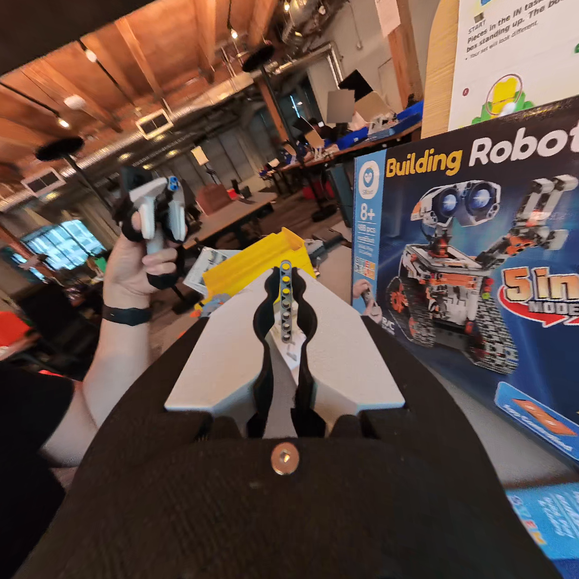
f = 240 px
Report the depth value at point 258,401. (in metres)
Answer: The depth is 0.074 metres.
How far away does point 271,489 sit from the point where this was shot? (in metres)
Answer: Estimated at 0.046 metres.
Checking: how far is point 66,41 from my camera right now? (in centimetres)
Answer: 193.6 centimetres.
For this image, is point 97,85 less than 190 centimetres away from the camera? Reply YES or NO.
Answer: NO.
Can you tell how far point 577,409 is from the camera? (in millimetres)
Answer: I'd estimate 155 millimetres.
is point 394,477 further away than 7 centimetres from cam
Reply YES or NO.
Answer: NO.
